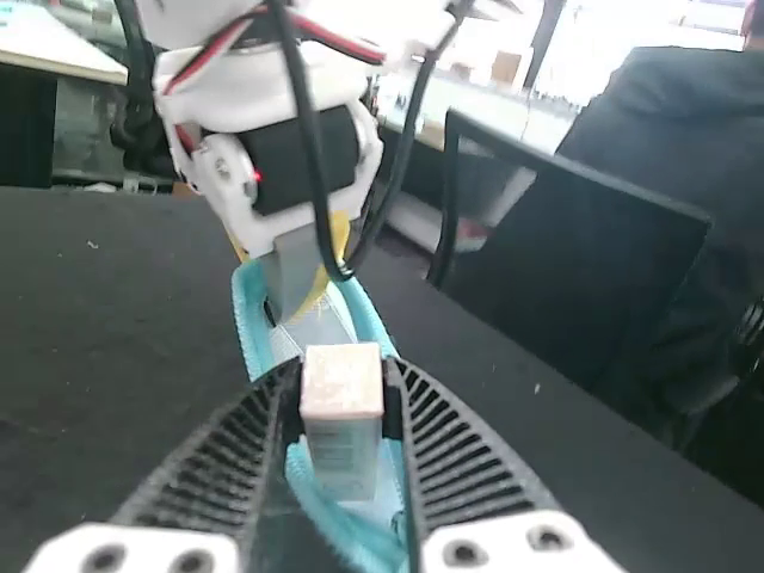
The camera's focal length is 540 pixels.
<question>The barcoded eraser — how wide is it in reality (cm)? Leave out the unit.</question>
<answer>1.7</answer>
